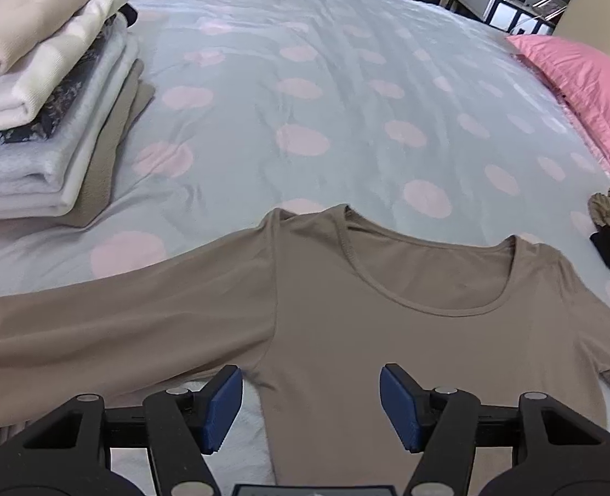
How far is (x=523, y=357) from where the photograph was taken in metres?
0.37

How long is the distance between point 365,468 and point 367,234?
235mm

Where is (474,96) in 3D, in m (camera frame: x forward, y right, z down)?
(0.783, 0.360, -0.332)

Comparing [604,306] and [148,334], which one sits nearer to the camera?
[148,334]

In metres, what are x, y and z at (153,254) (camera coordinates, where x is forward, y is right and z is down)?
(0.352, -0.137, 0.005)

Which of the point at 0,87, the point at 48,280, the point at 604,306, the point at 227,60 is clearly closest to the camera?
the point at 0,87

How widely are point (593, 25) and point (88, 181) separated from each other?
69.43 inches

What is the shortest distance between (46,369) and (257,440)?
0.515ft

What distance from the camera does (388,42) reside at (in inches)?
33.90

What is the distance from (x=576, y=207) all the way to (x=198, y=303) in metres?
0.65

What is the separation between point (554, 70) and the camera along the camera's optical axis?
97.3 centimetres

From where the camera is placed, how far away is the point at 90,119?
0.35 metres

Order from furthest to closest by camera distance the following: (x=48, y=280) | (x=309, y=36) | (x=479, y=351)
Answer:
(x=309, y=36) → (x=479, y=351) → (x=48, y=280)

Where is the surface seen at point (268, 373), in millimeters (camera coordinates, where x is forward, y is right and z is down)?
(297, -28, 94)

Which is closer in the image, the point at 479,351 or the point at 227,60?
the point at 479,351

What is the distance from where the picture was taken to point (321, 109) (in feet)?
1.88

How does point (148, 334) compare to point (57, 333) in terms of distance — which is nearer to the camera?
point (57, 333)

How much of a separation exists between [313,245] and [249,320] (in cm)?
10.3

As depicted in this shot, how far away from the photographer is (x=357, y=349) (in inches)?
13.26

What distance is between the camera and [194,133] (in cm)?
47.5

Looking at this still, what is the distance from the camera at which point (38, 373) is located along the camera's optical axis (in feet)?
0.70

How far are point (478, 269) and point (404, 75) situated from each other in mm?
481

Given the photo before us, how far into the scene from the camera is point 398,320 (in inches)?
14.43
